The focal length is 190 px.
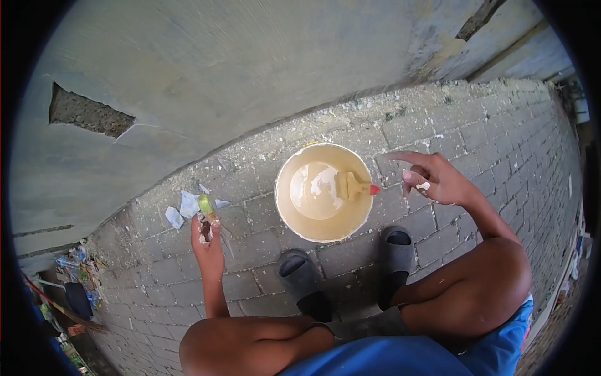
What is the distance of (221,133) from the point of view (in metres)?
0.440

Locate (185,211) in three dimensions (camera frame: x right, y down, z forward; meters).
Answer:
(-0.396, 0.078, 0.550)

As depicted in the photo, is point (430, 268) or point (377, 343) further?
point (430, 268)

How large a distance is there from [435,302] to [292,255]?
0.395 metres

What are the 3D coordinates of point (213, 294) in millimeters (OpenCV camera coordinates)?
(-180, 211, 311)

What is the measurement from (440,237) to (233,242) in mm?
691

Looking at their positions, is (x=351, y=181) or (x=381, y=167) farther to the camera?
(x=381, y=167)

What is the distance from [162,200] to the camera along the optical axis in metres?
0.555

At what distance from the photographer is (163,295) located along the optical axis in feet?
1.803

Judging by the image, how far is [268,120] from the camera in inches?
19.16

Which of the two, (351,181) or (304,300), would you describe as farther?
(304,300)

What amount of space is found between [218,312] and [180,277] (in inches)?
15.14

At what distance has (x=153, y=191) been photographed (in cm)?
54.9

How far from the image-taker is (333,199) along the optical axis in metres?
0.542

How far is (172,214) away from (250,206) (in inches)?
11.55

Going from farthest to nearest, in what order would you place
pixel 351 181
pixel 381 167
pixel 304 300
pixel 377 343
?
pixel 381 167
pixel 304 300
pixel 351 181
pixel 377 343

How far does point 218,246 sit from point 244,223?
22.7 cm

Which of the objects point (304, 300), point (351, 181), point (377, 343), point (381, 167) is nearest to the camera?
point (377, 343)

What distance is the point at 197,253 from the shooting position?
1.039 ft

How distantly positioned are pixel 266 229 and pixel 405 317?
44.2 centimetres

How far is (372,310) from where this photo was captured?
20.61 inches

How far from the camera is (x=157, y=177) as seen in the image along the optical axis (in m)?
0.489

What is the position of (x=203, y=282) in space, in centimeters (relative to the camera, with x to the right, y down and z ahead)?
(-20.2, 18.9, 31.5)
